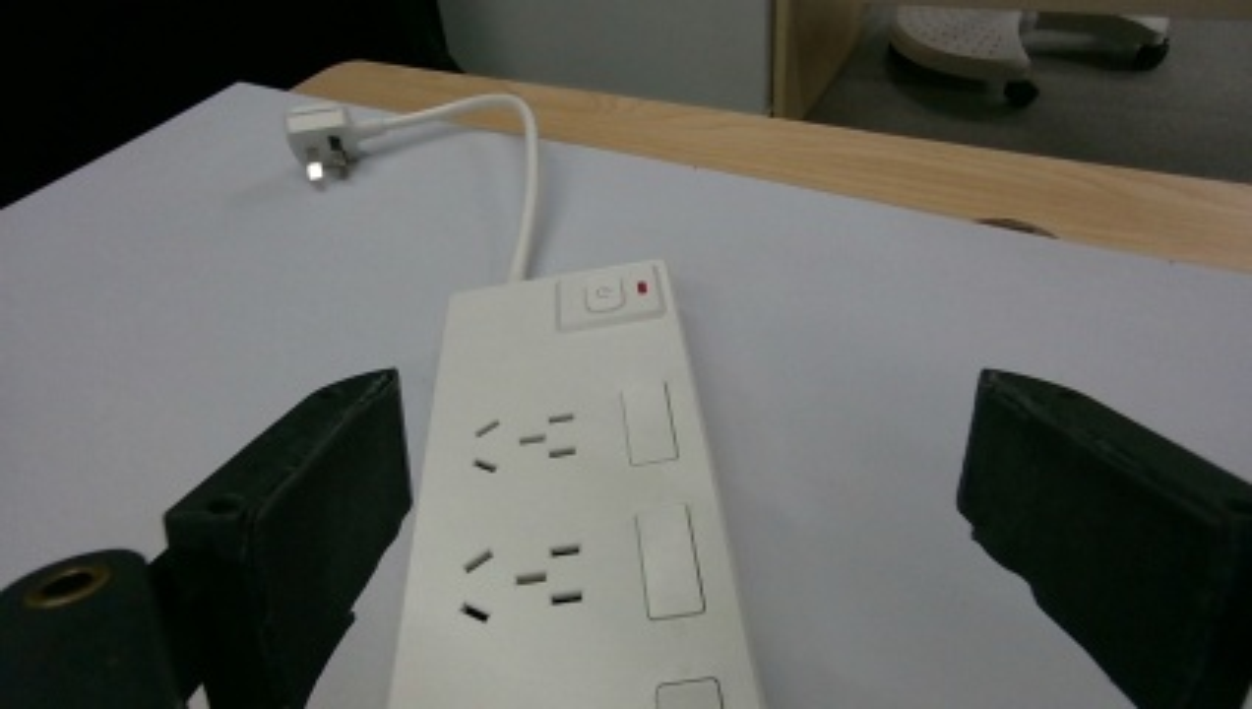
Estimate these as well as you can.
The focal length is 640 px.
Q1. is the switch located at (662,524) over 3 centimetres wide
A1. no

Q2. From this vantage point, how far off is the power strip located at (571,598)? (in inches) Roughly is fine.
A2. 6 inches

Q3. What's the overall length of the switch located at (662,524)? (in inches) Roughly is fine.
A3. 1 inch

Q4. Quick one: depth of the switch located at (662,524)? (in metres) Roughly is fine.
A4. 0.17 metres

